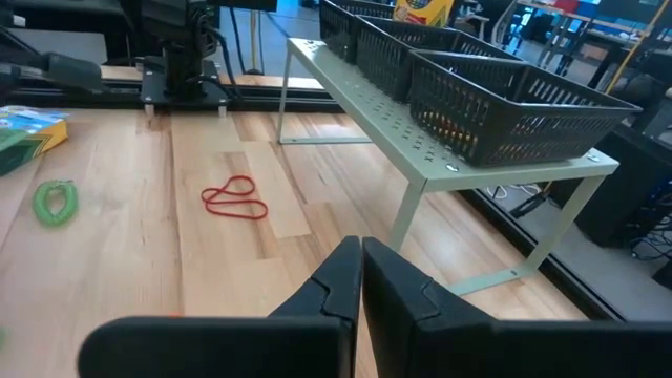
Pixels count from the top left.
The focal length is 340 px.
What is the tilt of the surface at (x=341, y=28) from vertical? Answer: Approximately 11°.
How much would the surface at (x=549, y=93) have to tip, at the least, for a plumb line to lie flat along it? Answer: Approximately 14°.
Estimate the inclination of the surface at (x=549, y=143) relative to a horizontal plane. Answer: Approximately 80°.
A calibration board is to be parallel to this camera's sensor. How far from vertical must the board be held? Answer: Approximately 35°.
